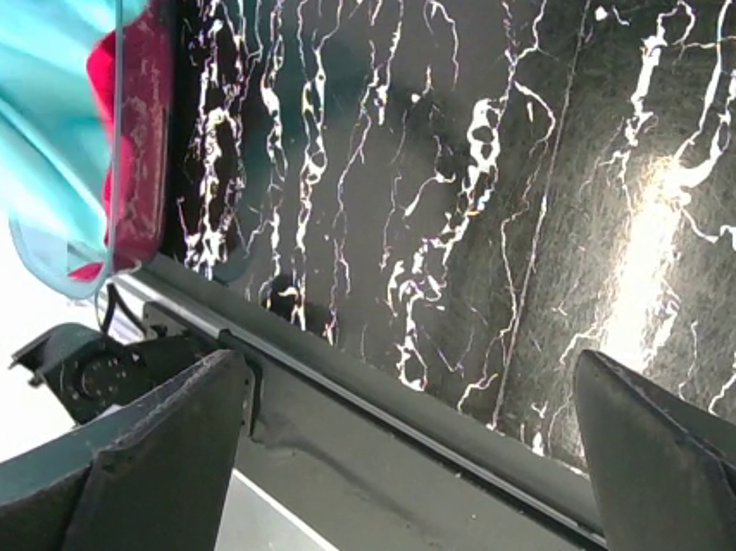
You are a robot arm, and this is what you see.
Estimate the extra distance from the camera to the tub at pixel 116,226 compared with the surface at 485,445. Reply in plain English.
The tub at pixel 116,226 is farther by 200 mm.

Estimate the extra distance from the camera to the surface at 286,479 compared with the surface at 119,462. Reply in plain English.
The surface at 286,479 is farther by 502 mm.

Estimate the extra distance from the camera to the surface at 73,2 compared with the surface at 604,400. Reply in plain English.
The surface at 73,2 is farther by 477 mm.

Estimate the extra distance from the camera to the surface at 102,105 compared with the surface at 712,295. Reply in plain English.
The surface at 102,105 is farther by 275 mm.

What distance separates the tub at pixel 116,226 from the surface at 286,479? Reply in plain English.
About 280 mm, straight-line.

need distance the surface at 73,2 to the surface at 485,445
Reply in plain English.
approx 509 mm

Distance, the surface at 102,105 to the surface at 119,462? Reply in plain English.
It's about 576 mm.

